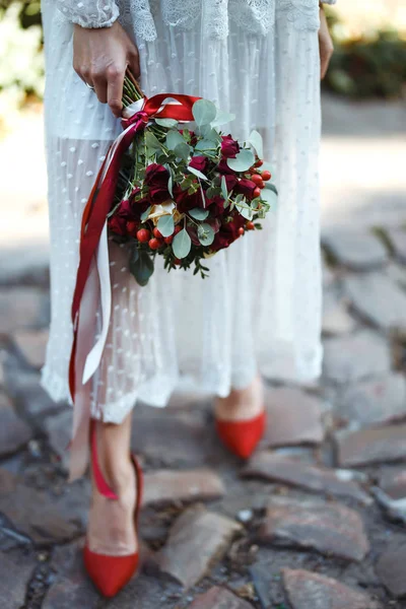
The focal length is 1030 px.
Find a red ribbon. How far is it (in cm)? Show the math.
Position in the image: (109, 191)
Edges: (72, 401), (163, 93)
Apparent size = √((163 − 72)² + (401 − 93)²) = 321 px
Real size ≈ 47.7 cm
Depth = focal length × real size / apparent size = 1030 × 47.7 / 321 = 153.1 cm
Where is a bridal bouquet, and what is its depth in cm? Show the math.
Position in the image: (181, 182)
Edges: (162, 94), (201, 275)
Apparent size = √((201 − 162)² + (275 − 94)²) = 185 px
Real size ≈ 26.5 cm
Depth = focal length × real size / apparent size = 1030 × 26.5 / 185 = 147.5 cm
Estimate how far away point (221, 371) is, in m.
1.898
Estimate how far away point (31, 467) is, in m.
2.032
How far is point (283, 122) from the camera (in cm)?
178.0
